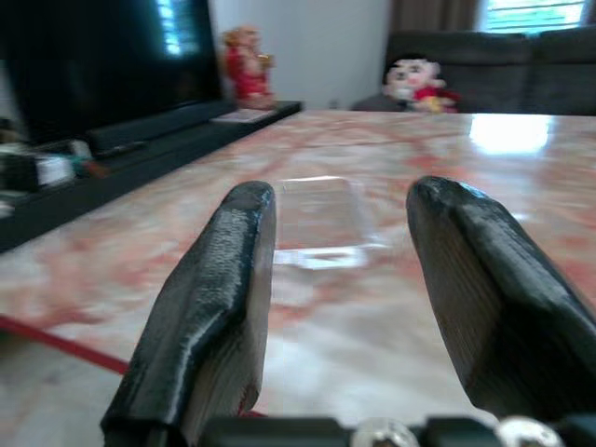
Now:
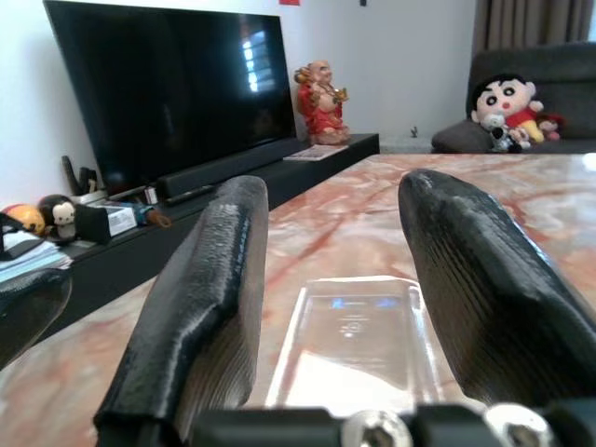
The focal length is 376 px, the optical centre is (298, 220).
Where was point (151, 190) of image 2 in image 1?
[77, 143]
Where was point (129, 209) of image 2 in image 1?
[58, 160]
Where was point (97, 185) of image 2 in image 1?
[14, 136]
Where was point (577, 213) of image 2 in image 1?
[457, 155]
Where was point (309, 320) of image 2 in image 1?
hidden
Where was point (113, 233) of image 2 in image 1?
[42, 181]
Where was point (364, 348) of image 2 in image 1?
[313, 230]
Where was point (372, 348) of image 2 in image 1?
[318, 230]
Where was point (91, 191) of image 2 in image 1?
[6, 141]
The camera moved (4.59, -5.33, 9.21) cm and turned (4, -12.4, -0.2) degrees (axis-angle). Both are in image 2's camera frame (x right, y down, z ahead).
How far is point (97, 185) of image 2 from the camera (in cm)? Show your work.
Same point in image 1: (14, 136)
Lens distortion: small
Without the rotation = (14, 136) rotated by (-4, 12.4, 0.2) degrees = (128, 171)
Shift in x = 128 - 97 = 31 px
Pixels from centre = 128 - 298 = -170 px
Depth = (focal length · move right - pixels from centre · move ahead) / shift = (376 · 4.59 - (-170) · 9.21) / 31 = (1725.84 - (-1565.7)) / 31 = 3291.54 / 31 = 106.2 cm
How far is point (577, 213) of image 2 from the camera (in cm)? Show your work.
Same point in image 1: (457, 155)
Lens distortion: small
Without the rotation = (457, 155) rotated by (-4, 12.4, 0.2) degrees = (562, 176)
Shift in y = 176 - 213 = -37 px
Pixels from centre = 176 - 220 = -44 px
Depth = (focal length · move down - pixels from centre · move ahead) / shift = (376 · (-5.33) - (-44) · 9.21) / (-37) = (-2004.08 - (-405.24)) / (-37) = -1598.84 / (-37) = 43.2 cm
